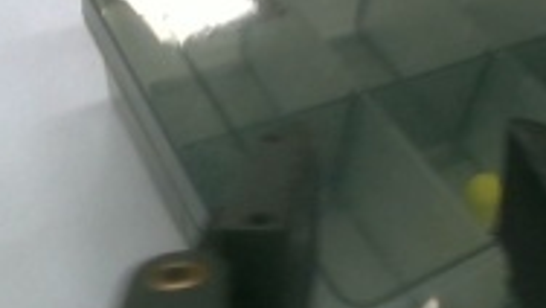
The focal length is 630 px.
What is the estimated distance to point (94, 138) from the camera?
0.20 m

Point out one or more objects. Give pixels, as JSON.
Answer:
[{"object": "small ball", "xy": [486, 187]}]

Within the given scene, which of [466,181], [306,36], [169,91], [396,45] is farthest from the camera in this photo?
[396,45]

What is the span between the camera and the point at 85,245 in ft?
0.56

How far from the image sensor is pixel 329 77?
16.2 cm

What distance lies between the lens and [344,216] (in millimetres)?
180

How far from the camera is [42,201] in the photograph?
18.0 centimetres

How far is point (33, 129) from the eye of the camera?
0.20 m

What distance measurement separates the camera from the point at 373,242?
0.17m

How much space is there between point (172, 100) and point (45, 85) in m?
0.08

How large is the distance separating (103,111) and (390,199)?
3.80 inches

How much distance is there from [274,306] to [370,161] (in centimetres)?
9.4

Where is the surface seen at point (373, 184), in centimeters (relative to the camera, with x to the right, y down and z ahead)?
(2.7, 0.8, 16.5)

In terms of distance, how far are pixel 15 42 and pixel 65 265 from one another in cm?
8.9

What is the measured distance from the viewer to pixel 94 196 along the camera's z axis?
182mm

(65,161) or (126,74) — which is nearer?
(126,74)

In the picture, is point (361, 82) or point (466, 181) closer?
point (361, 82)

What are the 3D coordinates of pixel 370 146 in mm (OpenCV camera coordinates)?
(25, -2, 160)
